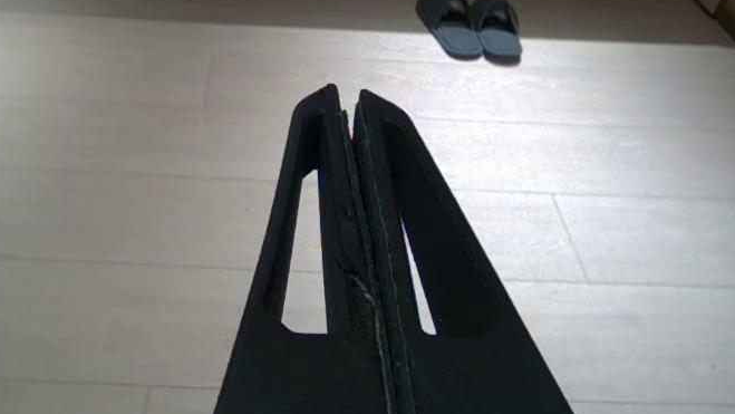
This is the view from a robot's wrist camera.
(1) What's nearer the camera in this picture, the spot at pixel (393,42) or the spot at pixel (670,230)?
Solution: spot at pixel (670,230)
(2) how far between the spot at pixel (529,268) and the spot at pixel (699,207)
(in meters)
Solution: 0.36
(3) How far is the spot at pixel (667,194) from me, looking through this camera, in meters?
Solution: 1.26
